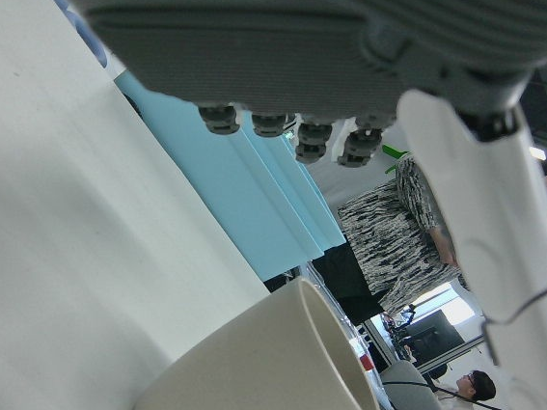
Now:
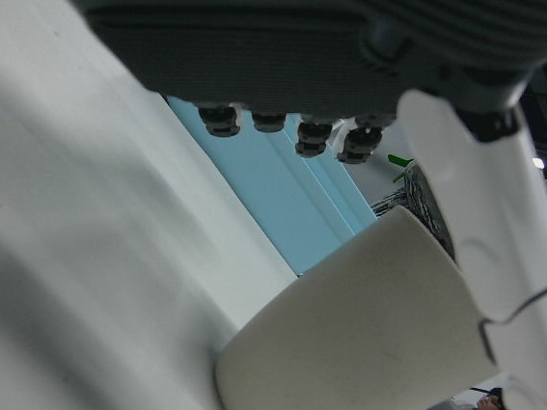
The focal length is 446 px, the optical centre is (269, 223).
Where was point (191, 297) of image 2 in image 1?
[121, 335]
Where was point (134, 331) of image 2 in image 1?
[47, 384]
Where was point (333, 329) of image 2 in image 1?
[221, 390]
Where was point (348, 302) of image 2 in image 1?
[236, 367]
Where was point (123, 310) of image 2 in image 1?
[39, 365]
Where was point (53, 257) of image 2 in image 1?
out of view
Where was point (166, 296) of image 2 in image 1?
[91, 341]
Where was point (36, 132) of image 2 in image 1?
out of view
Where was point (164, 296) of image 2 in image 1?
[89, 341]
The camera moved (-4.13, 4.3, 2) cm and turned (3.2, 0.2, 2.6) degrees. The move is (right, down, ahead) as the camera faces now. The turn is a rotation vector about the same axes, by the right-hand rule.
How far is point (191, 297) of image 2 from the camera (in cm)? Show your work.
Match in image 1: (121, 335)
Lens distortion: small
Without the rotation = (121, 335) rotated by (-3.2, -0.2, -2.6) degrees = (123, 369)
Parallax in y = 369 - 297 = 72 px
Pixels from centre = 369 - 223 = 146 px
Depth = (focal length · move down - pixels from centre · move ahead) / parallax = (446 · 4.3 - 146 · 2) / 72 = (1917.8 - 292) / 72 = 1625.8 / 72 = 22.6 cm
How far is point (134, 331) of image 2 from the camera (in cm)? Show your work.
Match in image 1: (47, 384)
Lens distortion: small
Without the rotation = (47, 384) rotated by (-3.2, -0.2, -2.6) degrees = (48, 423)
Parallax in y = 423 - 331 = 92 px
Pixels from centre = 423 - 223 = 200 px
Depth = (focal length · move down - pixels from centre · move ahead) / parallax = (446 · 4.3 - 200 · 2) / 92 = (1917.8 - 400) / 92 = 1517.8 / 92 = 16.5 cm
